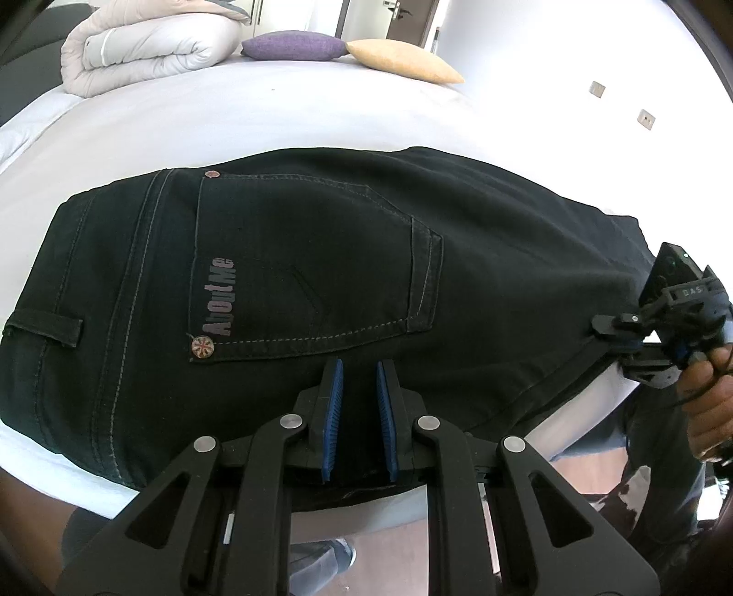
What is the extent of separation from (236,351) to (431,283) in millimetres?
119

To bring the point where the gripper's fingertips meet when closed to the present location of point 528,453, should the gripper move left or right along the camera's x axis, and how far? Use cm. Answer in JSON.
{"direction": "right", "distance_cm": 5.1}

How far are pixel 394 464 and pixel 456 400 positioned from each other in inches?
3.23

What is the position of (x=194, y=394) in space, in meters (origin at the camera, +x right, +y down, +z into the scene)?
(-0.079, 0.047, 0.113)

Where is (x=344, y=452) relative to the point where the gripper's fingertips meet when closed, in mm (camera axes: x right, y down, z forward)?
(-7, 33, -20)

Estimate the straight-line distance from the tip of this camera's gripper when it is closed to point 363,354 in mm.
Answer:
14

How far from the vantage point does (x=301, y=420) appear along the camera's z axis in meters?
0.083

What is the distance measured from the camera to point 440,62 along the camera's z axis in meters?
0.704

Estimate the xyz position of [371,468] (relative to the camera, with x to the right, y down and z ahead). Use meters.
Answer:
(0.005, 0.075, 0.108)

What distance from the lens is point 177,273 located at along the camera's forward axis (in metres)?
0.138

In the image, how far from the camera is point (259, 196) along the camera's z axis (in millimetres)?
171

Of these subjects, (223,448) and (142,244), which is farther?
(142,244)

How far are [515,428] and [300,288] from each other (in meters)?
0.148

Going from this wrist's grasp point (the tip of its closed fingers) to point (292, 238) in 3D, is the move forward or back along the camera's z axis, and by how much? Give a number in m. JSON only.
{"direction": "forward", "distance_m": 0.036}

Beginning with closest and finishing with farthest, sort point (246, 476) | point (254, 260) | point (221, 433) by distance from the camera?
point (246, 476) < point (221, 433) < point (254, 260)

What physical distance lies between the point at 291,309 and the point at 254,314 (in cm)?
2.0

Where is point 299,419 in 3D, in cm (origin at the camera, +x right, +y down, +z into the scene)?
(-1.9, 3.9, 8.3)

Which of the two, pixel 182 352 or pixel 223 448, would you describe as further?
pixel 182 352

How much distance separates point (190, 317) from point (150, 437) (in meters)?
0.067

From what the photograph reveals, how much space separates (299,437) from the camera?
3.05 inches

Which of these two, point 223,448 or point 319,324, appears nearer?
point 223,448

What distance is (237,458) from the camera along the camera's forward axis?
6.8 cm

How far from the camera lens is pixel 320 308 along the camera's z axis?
0.497 feet

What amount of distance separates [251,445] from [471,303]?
149mm

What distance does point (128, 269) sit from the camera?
0.403 feet

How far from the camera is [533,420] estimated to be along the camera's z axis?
0.445ft

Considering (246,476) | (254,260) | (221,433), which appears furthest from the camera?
(254,260)
